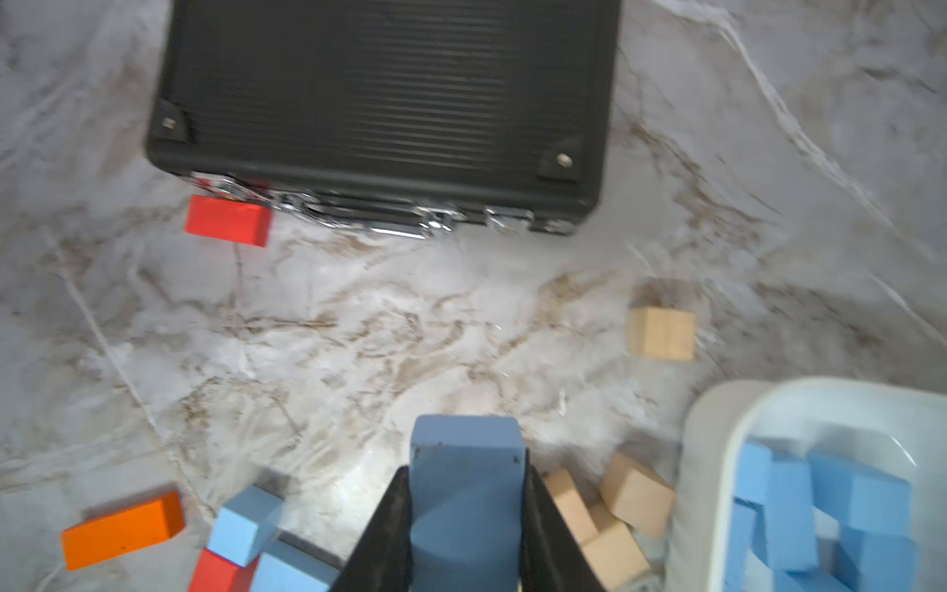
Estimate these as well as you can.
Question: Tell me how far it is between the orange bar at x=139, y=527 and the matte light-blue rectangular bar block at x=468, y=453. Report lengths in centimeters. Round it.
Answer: Going straight from the orange bar at x=139, y=527 to the matte light-blue rectangular bar block at x=468, y=453 covers 33 centimeters.

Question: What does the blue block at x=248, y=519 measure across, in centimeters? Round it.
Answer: In reality, the blue block at x=248, y=519 is 4 centimeters wide.

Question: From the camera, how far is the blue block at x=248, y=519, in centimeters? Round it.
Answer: The blue block at x=248, y=519 lies at roughly 23 centimeters from the camera.

